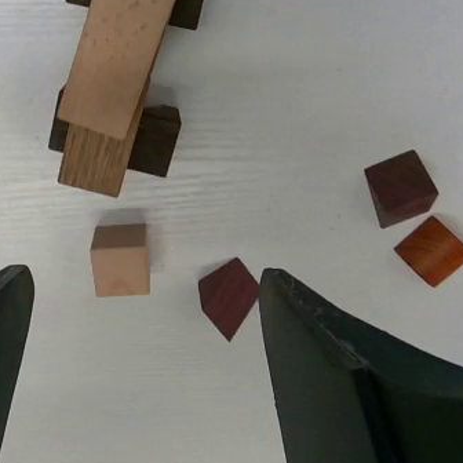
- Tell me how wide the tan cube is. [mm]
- approx. 29 millimeters
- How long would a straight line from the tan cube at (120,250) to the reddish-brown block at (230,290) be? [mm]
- approx. 72 millimeters
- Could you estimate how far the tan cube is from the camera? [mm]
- approx. 284 millimeters
